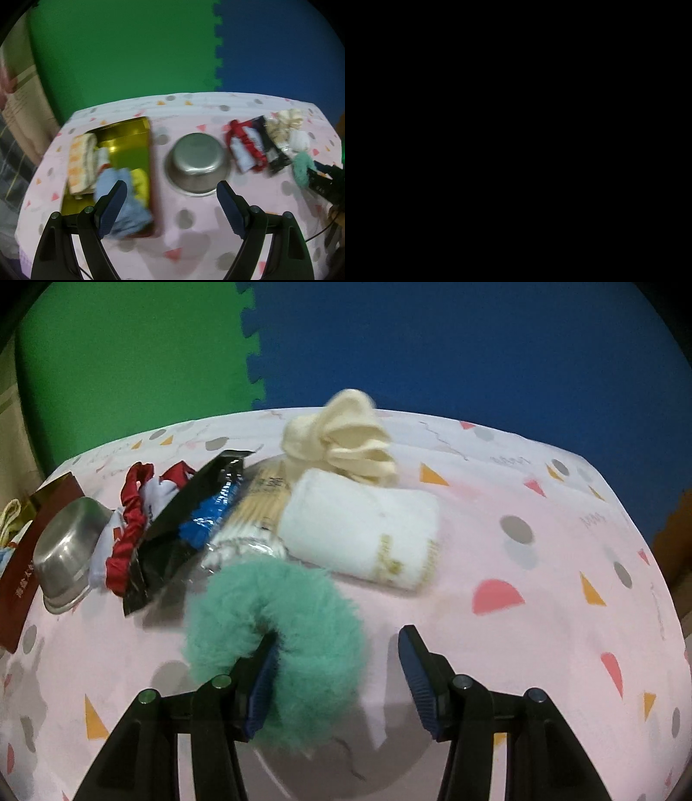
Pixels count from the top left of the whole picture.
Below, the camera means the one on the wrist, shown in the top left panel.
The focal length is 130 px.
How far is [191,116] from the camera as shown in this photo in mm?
336

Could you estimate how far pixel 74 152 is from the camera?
209mm

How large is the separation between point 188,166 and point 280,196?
18.4 centimetres

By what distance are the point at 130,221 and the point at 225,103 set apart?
14.73 inches

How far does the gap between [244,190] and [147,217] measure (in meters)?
0.16

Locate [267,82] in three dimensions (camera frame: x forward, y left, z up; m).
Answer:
(0.348, -0.345, 0.234)

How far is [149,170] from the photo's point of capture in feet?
0.63

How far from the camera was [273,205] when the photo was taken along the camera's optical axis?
161 mm

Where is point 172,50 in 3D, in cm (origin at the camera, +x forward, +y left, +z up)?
(32.9, -0.3, 29.3)

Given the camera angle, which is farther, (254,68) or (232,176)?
(254,68)

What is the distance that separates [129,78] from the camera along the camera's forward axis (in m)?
0.40

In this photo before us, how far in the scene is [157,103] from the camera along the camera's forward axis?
1.313 feet

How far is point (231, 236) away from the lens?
14.8cm

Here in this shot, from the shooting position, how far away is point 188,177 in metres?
0.20

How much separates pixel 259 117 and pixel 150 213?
29.8 centimetres

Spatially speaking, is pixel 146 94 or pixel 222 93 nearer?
pixel 222 93

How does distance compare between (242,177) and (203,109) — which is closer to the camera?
(242,177)
